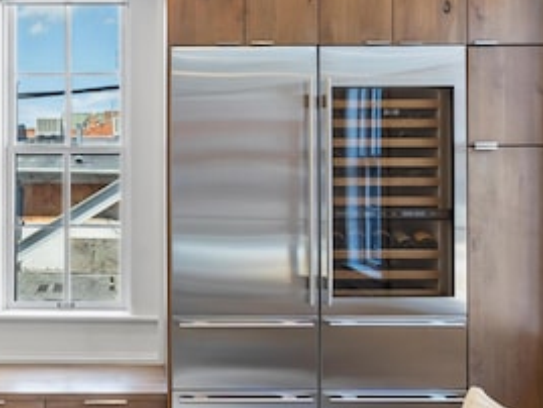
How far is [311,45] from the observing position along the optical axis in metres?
3.25

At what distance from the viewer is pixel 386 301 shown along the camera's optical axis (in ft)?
11.0

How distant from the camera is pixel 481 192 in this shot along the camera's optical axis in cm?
342

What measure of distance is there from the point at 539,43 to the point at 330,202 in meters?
1.17

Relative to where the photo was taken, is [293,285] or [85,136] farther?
[85,136]

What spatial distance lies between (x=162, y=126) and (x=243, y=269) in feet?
3.27

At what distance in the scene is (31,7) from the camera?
12.4 ft

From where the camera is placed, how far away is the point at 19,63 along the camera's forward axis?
377 cm

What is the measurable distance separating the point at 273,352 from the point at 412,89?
1.32 m

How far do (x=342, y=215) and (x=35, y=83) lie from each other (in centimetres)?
183

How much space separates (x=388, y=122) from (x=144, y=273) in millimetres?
1505

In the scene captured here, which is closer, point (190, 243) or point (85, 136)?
point (190, 243)

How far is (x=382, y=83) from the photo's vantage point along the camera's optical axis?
3.31 meters

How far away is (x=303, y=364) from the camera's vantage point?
10.8ft

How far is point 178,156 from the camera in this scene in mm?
3159

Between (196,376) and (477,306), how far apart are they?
50.8 inches

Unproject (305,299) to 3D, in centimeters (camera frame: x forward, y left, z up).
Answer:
(328, -14, -42)

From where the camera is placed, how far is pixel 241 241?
3221mm

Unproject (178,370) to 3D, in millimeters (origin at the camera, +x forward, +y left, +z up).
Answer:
(3197, 422, -744)

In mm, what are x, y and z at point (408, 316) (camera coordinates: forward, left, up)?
(3386, -587, -497)

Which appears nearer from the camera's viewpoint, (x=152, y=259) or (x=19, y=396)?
(x=19, y=396)
